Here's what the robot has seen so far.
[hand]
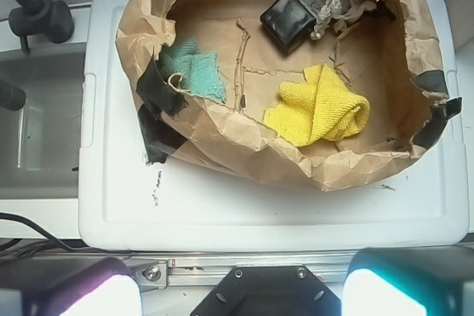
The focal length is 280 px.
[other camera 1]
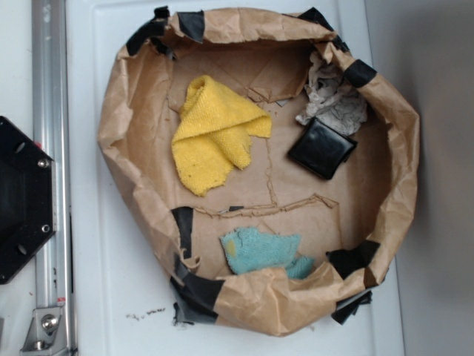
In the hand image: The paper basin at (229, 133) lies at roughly 18 cm from the camera.
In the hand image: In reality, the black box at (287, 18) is 5 cm wide.
